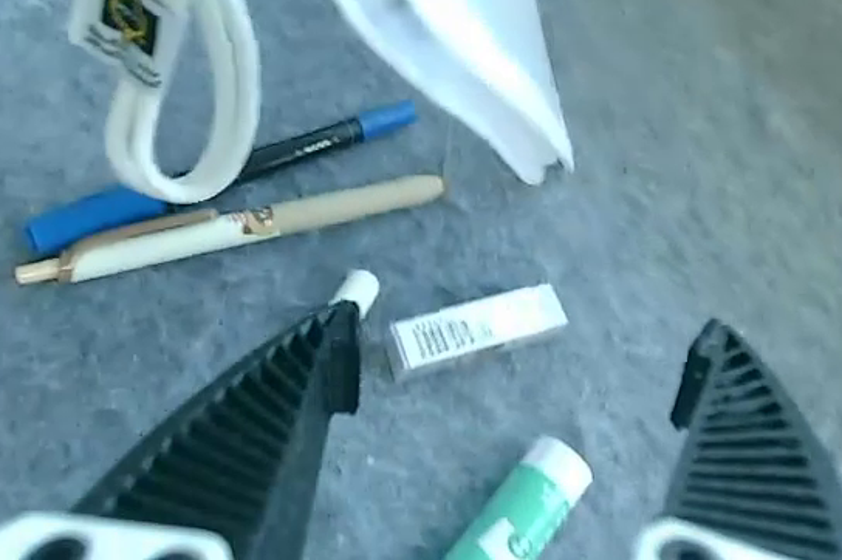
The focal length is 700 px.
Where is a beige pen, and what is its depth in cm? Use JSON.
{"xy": [189, 234], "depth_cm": 21.8}
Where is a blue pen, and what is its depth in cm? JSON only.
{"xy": [113, 208], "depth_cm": 21.5}
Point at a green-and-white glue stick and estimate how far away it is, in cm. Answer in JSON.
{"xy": [525, 512], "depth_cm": 19.7}
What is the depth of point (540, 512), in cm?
19.8
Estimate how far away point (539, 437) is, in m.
0.227
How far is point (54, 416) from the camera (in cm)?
19.1
